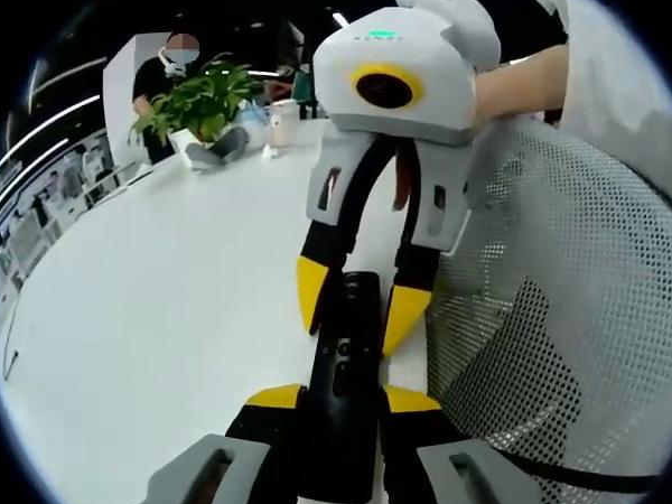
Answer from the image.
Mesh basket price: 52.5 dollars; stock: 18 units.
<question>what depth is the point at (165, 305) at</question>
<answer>17.1 cm.</answer>
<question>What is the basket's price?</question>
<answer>The basket's price is 52.5 dollars.</answer>
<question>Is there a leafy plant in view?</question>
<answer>Yes, there is a green leafy plant in a white pot on the table.</answer>
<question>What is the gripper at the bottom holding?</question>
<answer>It is holding a long black object that looks like a remote control.</answer>
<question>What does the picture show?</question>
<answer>Two grippers with yellow tips hold a black remote-like object over a white table, beside a mesh basket and with a potted plant in the background.</answer>
